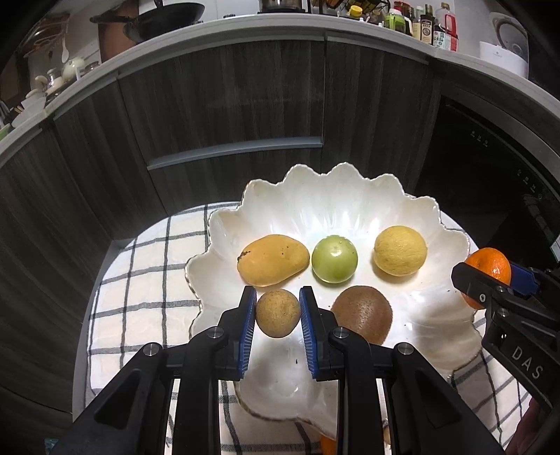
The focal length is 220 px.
Find the true width of the mango at (273,258). -> 4.8 cm
The mango at (273,258) — real length? -> 7.3 cm
Determine the distance from the kiwi at (360,308) to the mango at (273,258). -> 9.4 cm
Estimate the camera's range to the lemon at (399,250). -> 19.0 cm
